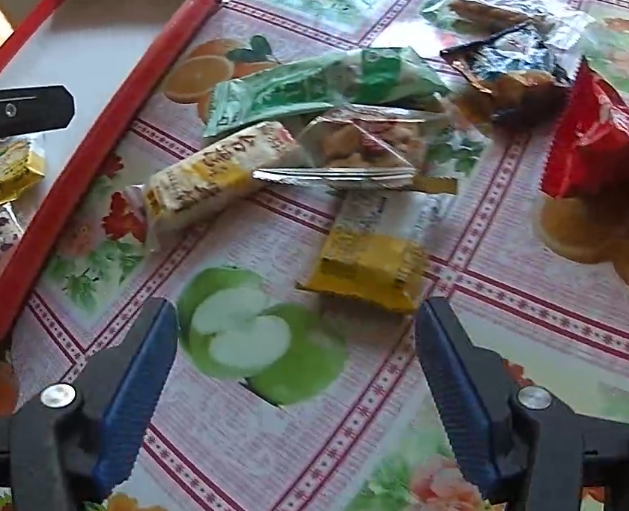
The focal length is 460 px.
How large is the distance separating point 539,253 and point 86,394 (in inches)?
6.45

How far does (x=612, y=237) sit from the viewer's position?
0.531 feet

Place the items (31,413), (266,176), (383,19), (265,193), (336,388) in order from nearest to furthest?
(31,413), (336,388), (266,176), (265,193), (383,19)

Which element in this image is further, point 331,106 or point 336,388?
point 331,106

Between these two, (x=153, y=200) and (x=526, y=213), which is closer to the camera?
(x=526, y=213)

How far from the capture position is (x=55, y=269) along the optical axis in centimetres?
23.3

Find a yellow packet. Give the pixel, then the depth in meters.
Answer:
(365, 261), 0.175 meters

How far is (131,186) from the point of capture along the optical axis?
0.23m

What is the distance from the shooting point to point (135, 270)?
22.4 centimetres

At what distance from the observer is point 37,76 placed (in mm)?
310

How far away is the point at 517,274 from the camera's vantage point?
168 millimetres

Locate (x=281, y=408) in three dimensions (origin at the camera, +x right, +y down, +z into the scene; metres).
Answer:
(-0.012, 0.058, 0.167)

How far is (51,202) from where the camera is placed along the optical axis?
214mm

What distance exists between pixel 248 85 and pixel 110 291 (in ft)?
0.47

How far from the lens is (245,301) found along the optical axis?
0.20 metres

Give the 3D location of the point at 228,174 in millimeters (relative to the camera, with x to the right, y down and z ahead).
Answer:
(-42, -39, 219)

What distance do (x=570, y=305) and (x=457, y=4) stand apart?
209mm

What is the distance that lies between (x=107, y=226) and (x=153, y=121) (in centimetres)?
7.3
